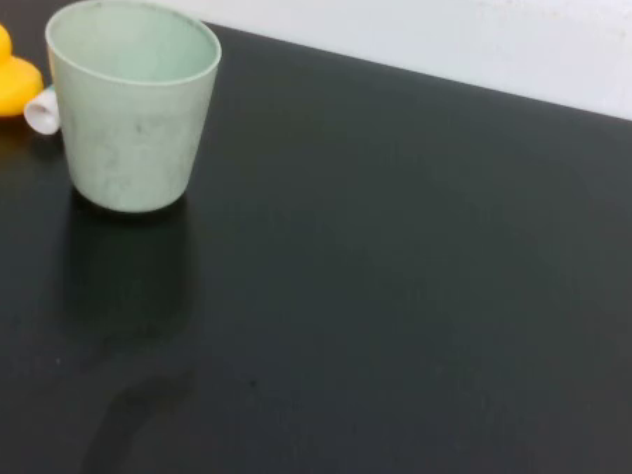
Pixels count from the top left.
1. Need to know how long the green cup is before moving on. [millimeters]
107 mm
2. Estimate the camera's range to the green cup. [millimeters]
456 mm
